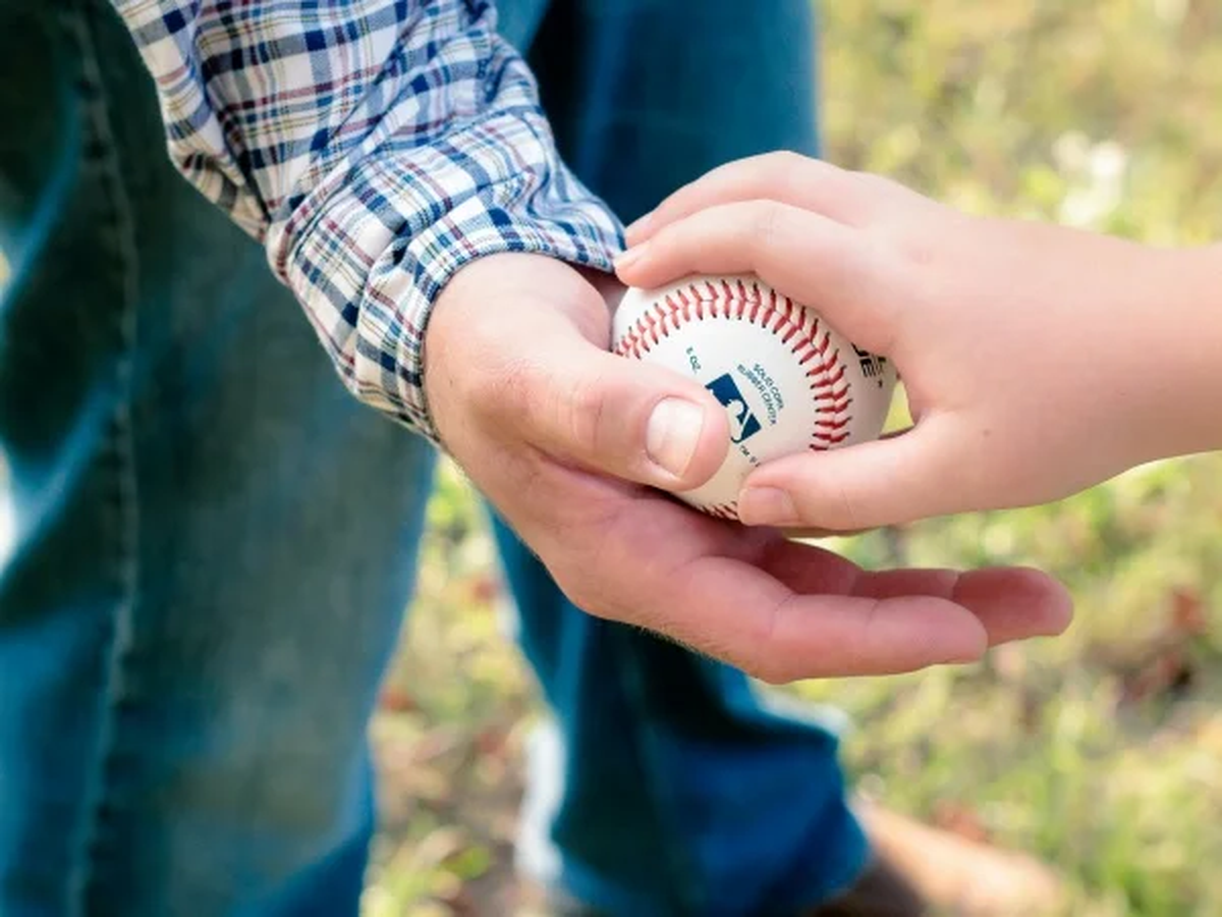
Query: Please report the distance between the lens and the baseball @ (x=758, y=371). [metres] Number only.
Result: 0.571
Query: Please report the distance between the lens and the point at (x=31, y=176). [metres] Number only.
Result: 0.638
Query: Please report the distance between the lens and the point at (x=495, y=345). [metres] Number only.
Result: 0.548
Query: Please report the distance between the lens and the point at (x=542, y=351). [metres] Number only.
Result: 0.541
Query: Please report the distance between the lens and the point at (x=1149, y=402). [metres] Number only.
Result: 0.532
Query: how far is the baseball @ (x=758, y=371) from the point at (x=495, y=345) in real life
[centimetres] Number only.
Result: 6.9
